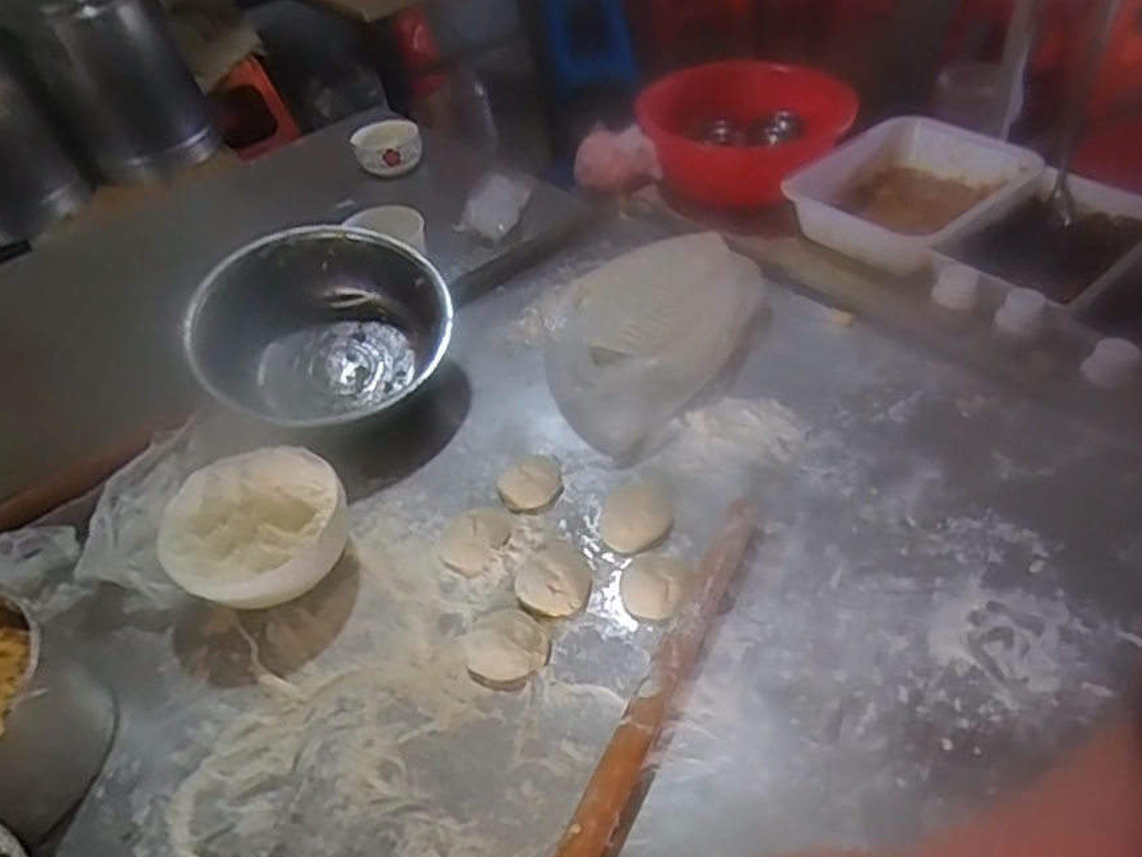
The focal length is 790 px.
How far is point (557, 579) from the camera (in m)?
0.715
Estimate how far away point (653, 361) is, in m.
0.912
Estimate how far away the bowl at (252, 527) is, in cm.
73.9
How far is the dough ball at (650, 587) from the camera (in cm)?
71.4
